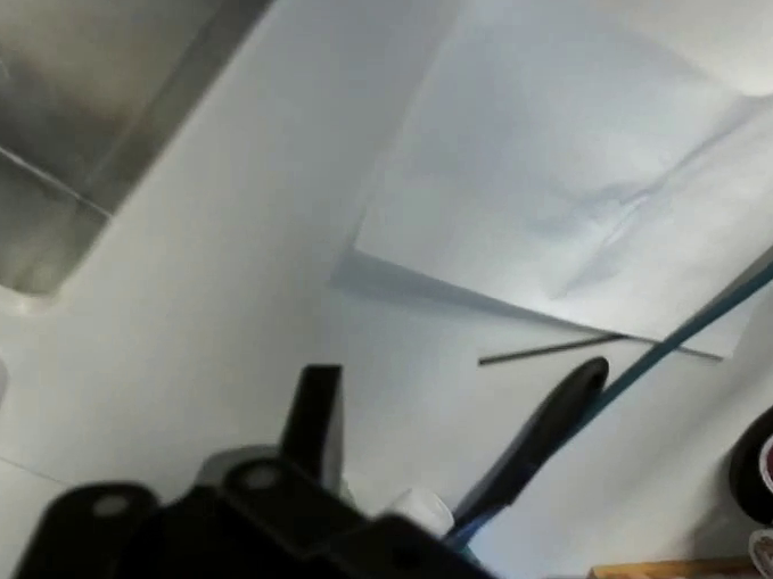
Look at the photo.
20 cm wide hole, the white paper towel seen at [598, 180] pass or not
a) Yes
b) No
a) Yes
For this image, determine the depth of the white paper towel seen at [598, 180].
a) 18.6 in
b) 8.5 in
a) 18.6 in
